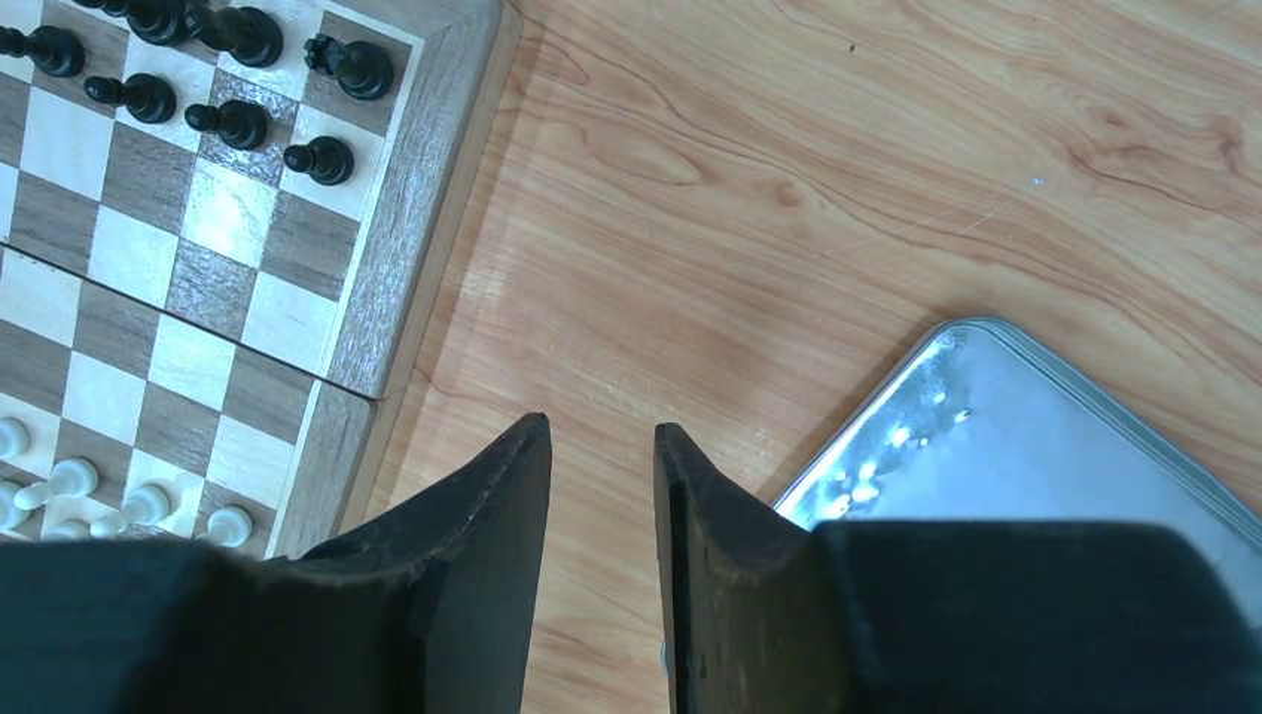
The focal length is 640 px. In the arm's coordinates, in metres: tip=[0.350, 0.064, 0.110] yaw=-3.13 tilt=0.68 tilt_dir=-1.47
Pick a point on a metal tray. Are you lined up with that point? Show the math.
Metal tray: pixel (987, 438)
Spot straight below the gripper: (630, 351)
Error right in the picture ~ 0.132 m
Error up in the picture ~ -0.031 m
Picture right, in the arm's axes = (cos(yaw), sin(yaw)) = (cos(-3.13), sin(-3.13)) = (-1.000, -0.012)
Picture up, in the arm's axes = (-sin(yaw), cos(yaw)) = (0.012, -1.000)
Move = error right * picture right + error up * picture up = 0.132 * (-1.000, -0.012) + (-0.031) * (0.012, -1.000) = (-0.132, 0.029) m
New position = tip + move = (0.350, 0.064) + (-0.132, 0.029) = (0.218, 0.093) m
Distance to move = sqrt((-0.132)**2 + 0.029**2) = 0.135 m
Lined up (within 0.02 m)? 0.135 >= 0.02, so no
